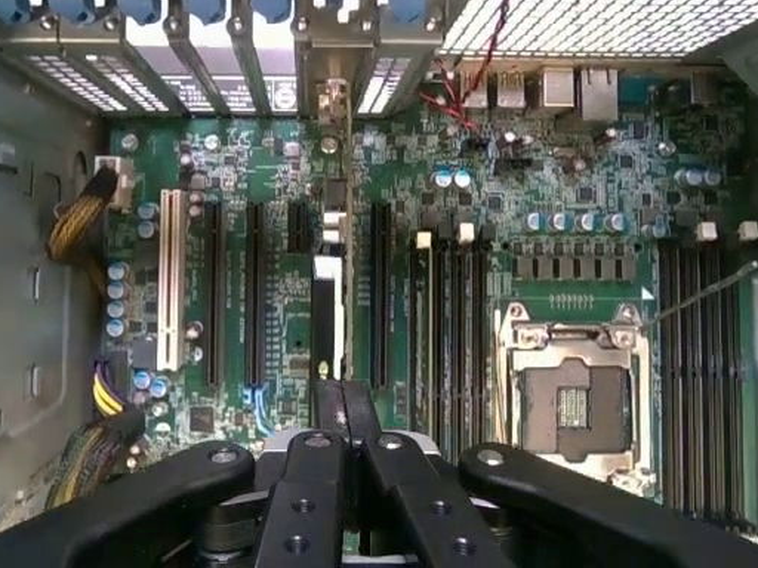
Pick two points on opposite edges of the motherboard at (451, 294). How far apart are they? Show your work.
Real size ≈ 30.9 cm
Opposite edges: (107, 290), (741, 299)
Size in the image = √((741 - 107)² + (299 - 290)²) = 634 px
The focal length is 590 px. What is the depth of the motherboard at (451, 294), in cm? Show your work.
Depth = focal length × real size / size in the image = 590 × 30.9 / 634 = 28.8 cm
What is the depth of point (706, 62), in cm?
26.0
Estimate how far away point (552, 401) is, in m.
0.283
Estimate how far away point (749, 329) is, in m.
0.285
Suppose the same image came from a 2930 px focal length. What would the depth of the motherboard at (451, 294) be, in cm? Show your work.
Depth = focal length × real size / size in the image = 2930 × 30.9 / 634 = 142.8 cm
